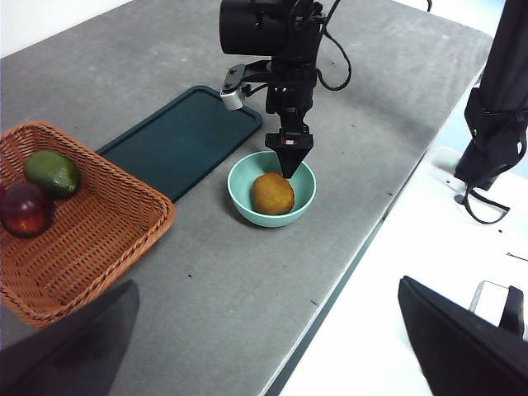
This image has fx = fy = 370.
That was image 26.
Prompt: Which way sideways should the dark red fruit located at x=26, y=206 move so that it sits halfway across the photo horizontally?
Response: right

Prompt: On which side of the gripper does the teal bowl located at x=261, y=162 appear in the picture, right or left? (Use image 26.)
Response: left

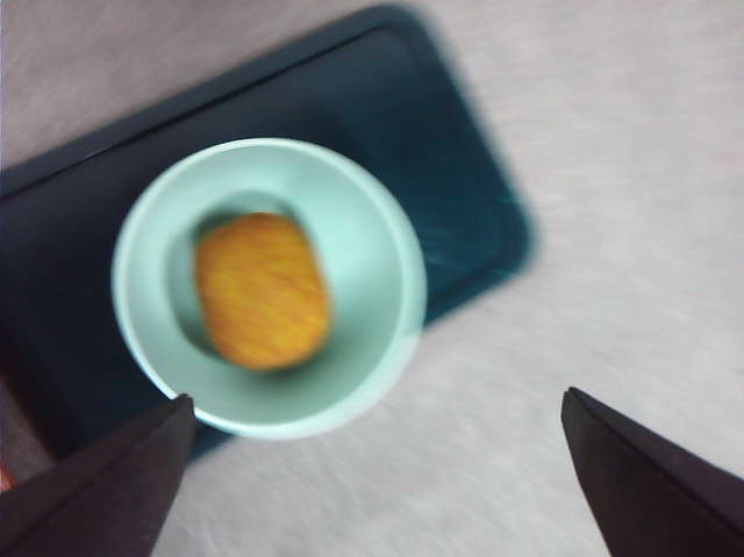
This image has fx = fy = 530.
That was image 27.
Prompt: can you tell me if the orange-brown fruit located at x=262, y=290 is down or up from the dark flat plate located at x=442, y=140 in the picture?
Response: down

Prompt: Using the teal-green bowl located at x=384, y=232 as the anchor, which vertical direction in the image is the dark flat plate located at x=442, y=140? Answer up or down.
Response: up

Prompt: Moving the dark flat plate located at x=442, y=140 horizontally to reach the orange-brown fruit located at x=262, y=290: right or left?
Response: left

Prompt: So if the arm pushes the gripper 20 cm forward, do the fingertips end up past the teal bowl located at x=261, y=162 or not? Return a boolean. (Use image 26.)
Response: false

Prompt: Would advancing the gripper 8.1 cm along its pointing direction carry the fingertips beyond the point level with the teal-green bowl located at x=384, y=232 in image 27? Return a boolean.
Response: false

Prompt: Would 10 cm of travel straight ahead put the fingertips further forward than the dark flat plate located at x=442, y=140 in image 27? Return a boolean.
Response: false

